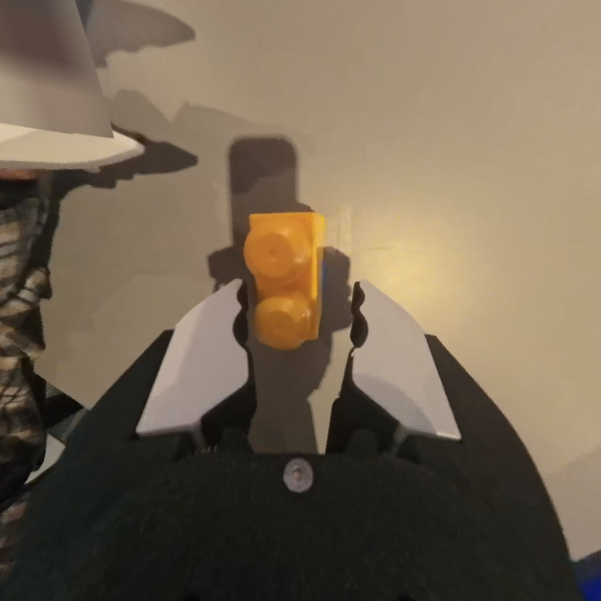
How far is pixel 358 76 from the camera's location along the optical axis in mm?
160

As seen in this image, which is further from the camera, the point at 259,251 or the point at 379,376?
the point at 259,251

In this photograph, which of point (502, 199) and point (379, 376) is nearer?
point (379, 376)

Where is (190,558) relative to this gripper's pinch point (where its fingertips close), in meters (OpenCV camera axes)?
(-0.017, 0.049, -0.104)

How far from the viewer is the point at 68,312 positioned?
0.242 meters

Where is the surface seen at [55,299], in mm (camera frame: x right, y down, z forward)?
(-233, -1, 240)

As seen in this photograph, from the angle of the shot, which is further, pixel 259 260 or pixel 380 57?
pixel 380 57

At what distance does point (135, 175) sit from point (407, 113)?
202 mm

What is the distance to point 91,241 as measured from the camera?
21.8 centimetres

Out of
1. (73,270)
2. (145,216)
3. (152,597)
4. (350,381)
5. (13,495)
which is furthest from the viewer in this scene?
(13,495)

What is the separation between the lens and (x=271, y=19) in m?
0.158

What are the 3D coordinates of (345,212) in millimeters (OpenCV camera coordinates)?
(33, -64, 184)

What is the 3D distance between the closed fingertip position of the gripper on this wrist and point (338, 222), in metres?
0.070

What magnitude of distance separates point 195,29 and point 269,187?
0.106m

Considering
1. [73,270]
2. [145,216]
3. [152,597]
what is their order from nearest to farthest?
[152,597]
[145,216]
[73,270]

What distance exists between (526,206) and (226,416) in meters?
0.218

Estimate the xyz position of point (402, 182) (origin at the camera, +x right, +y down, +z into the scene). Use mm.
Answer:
(70, -81, 174)

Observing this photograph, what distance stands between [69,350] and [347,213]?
0.982ft

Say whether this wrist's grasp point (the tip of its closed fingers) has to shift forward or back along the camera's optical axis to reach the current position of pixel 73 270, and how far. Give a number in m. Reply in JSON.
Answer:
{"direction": "forward", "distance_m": 0.085}

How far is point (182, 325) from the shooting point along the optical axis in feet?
0.306

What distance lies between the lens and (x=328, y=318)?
0.684 feet

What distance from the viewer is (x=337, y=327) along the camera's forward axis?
0.209 metres

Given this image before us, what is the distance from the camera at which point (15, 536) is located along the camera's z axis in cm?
24.1

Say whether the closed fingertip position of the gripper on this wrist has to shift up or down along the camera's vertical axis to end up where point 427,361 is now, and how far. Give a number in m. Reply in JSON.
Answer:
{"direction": "down", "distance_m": 0.029}

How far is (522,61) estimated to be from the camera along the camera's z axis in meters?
0.147

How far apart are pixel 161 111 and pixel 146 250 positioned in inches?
4.05

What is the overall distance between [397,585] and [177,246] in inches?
8.83
